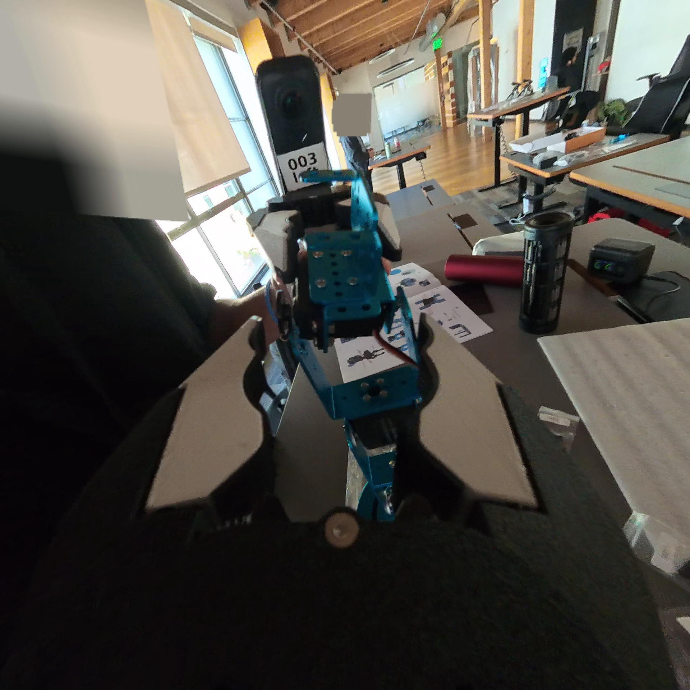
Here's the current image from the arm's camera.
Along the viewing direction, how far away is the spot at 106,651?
3.9 centimetres
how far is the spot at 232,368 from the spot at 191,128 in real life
331.8 centimetres
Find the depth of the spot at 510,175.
471.0 centimetres
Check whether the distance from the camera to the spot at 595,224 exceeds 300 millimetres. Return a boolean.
True
